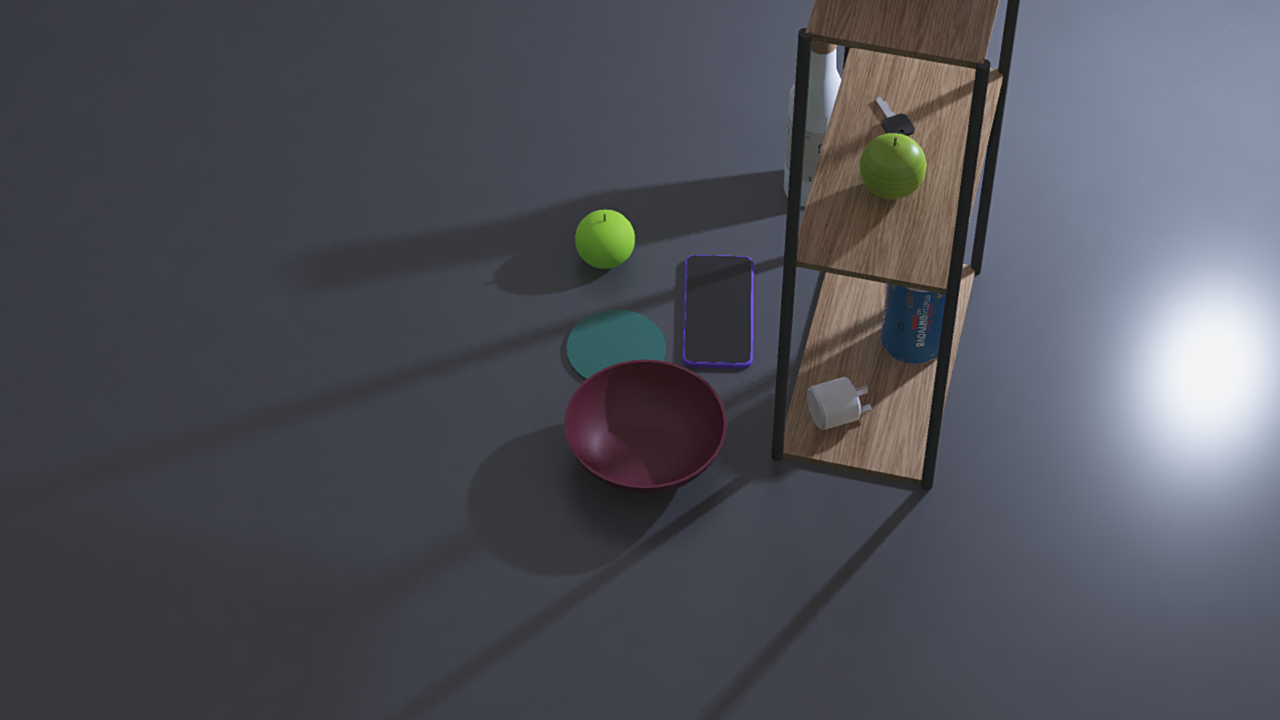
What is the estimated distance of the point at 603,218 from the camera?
9.818ft

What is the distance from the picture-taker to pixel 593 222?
9.813ft

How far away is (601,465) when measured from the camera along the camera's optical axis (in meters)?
2.85

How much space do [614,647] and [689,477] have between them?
185 millimetres

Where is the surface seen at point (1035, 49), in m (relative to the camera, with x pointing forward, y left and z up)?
(3.232, -0.442, 0.347)

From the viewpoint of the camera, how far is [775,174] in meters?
3.11

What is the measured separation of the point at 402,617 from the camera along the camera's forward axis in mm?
2747

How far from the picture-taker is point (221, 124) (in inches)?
124.18

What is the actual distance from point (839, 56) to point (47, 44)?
88.5 cm

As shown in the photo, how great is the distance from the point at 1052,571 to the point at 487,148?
79.2 centimetres

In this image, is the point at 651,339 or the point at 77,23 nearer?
the point at 651,339

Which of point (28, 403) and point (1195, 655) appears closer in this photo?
point (1195, 655)

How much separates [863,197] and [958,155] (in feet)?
0.35

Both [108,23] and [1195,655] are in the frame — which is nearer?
[1195,655]

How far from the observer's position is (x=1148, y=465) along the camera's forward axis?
286.5 cm

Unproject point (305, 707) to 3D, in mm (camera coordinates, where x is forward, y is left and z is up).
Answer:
(2684, 311, -323)

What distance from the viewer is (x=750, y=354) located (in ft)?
9.65
